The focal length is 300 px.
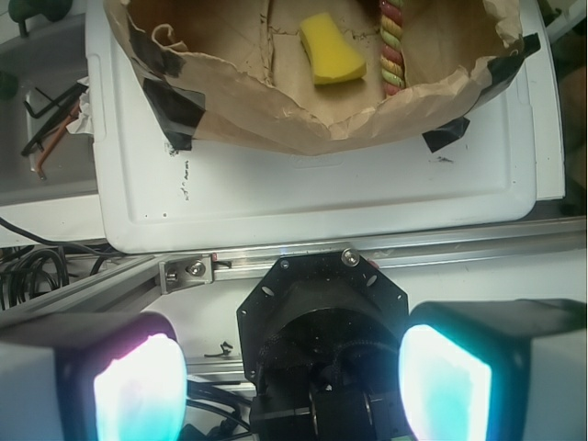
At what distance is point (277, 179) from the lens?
275mm

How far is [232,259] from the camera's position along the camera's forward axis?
10.75 inches

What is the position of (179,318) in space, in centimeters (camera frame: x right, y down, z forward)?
(-9.3, 8.7, 27.9)

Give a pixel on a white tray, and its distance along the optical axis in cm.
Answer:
(321,194), 27.2 cm

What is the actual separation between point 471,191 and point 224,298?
0.242m

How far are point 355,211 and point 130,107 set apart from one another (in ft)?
0.766

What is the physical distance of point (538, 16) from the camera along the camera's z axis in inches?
10.29

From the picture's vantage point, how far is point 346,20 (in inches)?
10.49

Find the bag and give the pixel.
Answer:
(303,125)

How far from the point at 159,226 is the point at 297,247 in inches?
5.04

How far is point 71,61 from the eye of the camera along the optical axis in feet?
0.986

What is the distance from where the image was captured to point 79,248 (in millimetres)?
288

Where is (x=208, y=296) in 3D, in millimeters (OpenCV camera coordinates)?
(-66, 66, 278)

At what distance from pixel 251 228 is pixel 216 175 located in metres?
0.058

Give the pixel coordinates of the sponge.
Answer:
(333,50)

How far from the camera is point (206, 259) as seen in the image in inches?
10.50

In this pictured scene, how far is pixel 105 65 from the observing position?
0.282 meters
